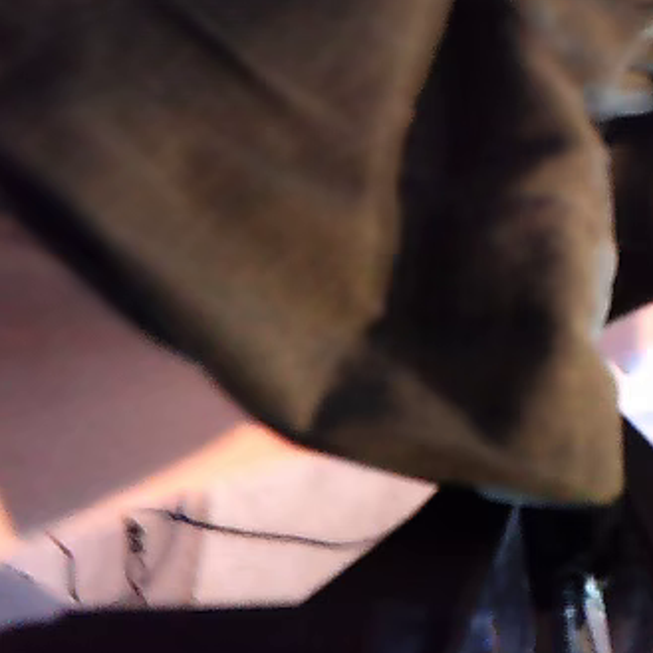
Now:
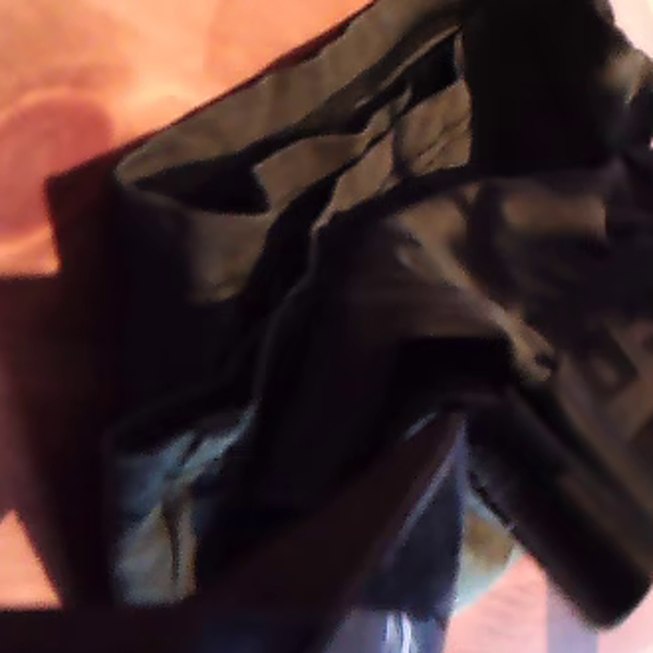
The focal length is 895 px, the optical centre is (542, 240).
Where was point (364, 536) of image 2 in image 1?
on the gripper
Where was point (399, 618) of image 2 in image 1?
on the gripper
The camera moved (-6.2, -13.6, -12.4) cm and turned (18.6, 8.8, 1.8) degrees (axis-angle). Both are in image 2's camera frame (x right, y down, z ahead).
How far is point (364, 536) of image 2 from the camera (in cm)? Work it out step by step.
Match in image 1: it moves with the camera, so can't triangulate
Estimated depth ~ 9.2 cm
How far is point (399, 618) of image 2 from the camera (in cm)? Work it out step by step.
Match in image 1: it moves with the camera, so can't triangulate
Estimated depth ~ 9.6 cm
